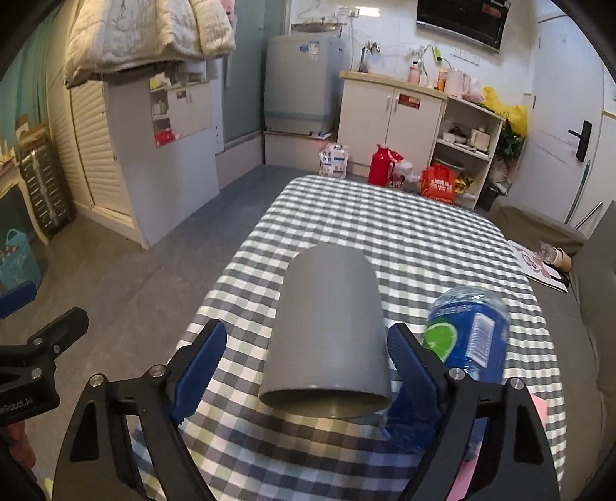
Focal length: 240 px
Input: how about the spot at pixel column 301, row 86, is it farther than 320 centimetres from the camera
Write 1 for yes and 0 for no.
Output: 0
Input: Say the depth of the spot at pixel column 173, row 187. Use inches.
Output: That's 40.3 inches.
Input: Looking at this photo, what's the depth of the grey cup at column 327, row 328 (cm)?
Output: Its depth is about 10.9 centimetres.
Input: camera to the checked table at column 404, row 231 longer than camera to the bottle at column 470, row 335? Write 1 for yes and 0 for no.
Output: 1
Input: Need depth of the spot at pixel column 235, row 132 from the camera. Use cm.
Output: 140.2 centimetres or so.
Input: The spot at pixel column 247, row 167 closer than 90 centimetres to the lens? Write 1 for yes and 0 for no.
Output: 0
